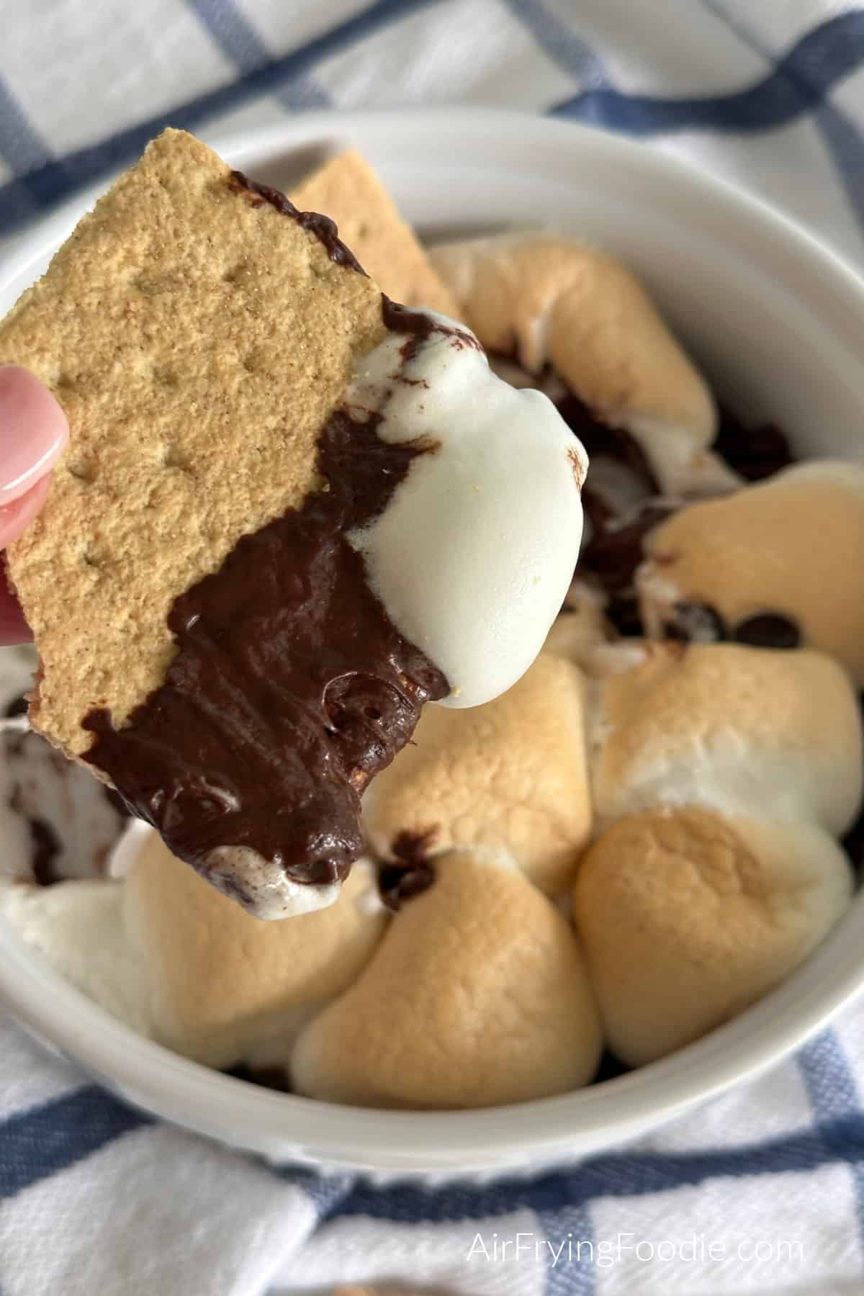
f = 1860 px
(1) How wide does the hand have to open to take the golden brown marshmallow at (460, 1001) (cm)?
Solution: about 3.6 centimeters
(2) The golden brown marshmallow at (460, 1001) or the square graham cracker at (376, 231), farther from camera?
Solution: the square graham cracker
